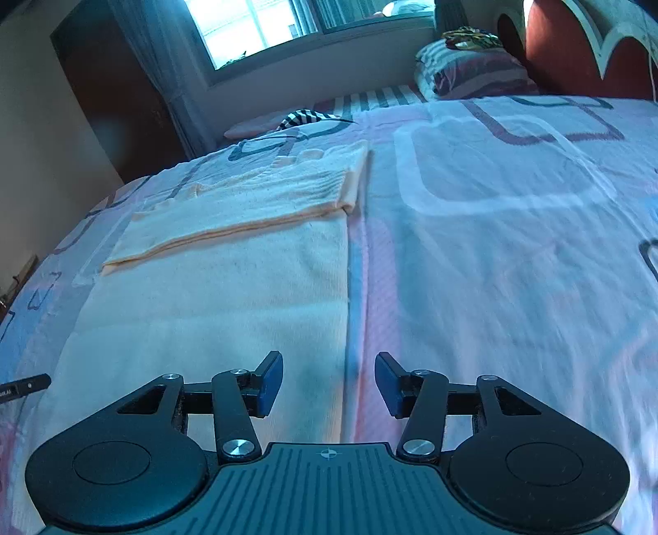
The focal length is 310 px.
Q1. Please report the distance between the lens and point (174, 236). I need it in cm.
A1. 37 cm

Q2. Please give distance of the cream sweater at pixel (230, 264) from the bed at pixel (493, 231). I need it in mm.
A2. 240 mm

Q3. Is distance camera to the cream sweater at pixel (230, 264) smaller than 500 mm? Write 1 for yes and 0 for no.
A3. 1

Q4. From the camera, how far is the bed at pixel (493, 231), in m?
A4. 0.22 m

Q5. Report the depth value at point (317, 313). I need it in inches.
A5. 8 in

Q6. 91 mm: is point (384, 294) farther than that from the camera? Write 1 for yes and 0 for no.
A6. 1

